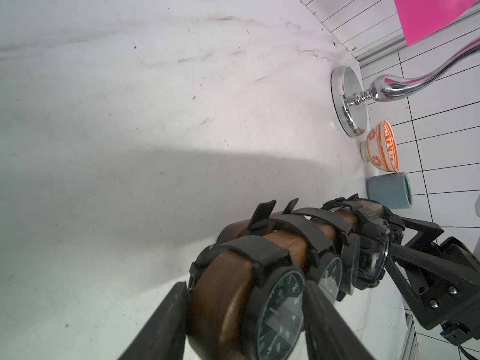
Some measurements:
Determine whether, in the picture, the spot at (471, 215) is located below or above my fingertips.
above
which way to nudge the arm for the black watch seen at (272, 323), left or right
right
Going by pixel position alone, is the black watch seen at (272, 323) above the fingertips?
no
